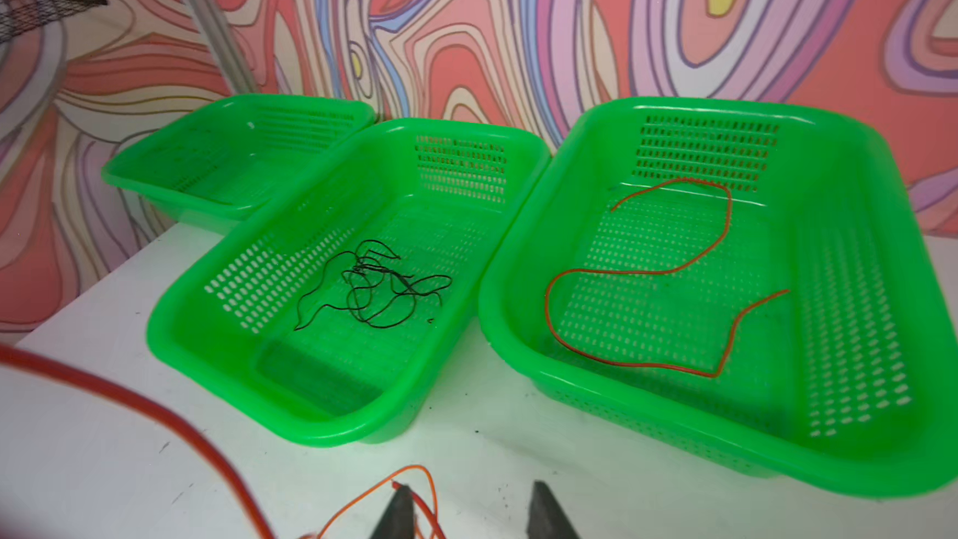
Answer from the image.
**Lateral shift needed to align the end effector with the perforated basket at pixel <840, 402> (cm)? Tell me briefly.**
Just about 24.7 cm to the right.

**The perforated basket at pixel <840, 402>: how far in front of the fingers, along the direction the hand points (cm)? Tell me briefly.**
About 12.0 cm, forward only.

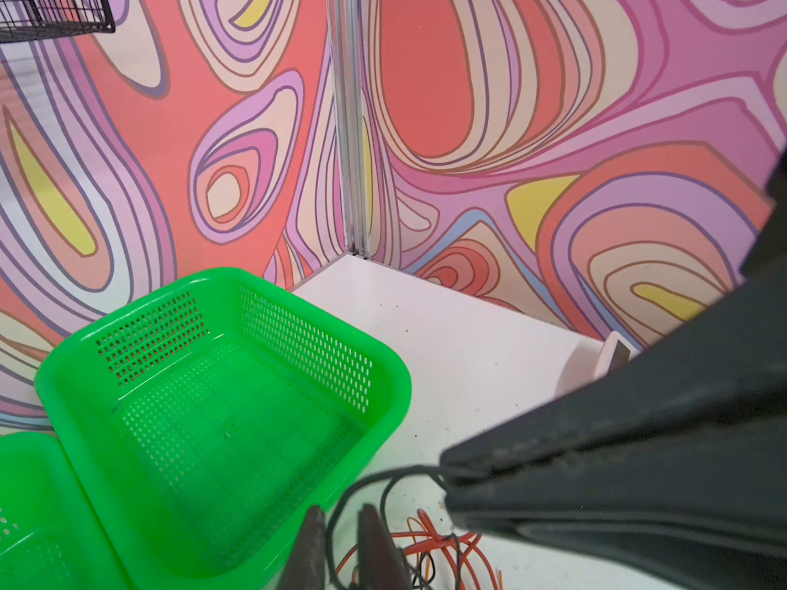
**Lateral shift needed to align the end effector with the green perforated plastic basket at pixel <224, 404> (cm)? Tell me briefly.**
Just about 14.1 cm to the left.

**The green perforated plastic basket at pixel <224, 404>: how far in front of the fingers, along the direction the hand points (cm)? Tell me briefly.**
About 31.2 cm, forward only.

